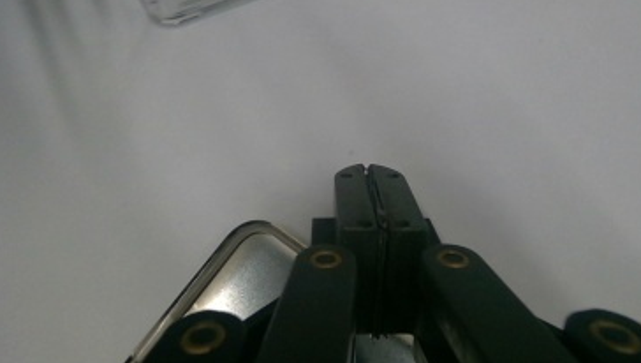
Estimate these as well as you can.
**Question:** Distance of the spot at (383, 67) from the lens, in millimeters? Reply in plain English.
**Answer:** Relative to the camera, the spot at (383, 67) sits at a depth of 132 millimeters.

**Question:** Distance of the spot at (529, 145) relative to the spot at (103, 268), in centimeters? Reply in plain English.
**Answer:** Going straight from the spot at (103, 268) to the spot at (529, 145) covers 13.6 centimeters.

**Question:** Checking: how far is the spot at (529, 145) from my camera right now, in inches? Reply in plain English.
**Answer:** From the viewpoint of this photo, the spot at (529, 145) is 4.8 inches away.

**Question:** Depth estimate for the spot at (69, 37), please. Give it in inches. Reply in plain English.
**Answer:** From the viewpoint of this photo, the spot at (69, 37) is 5.3 inches away.

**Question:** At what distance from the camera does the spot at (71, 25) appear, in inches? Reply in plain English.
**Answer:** The distance between the lens and the spot at (71, 25) is 5.3 inches.

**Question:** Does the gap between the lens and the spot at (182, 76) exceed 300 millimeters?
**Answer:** No.

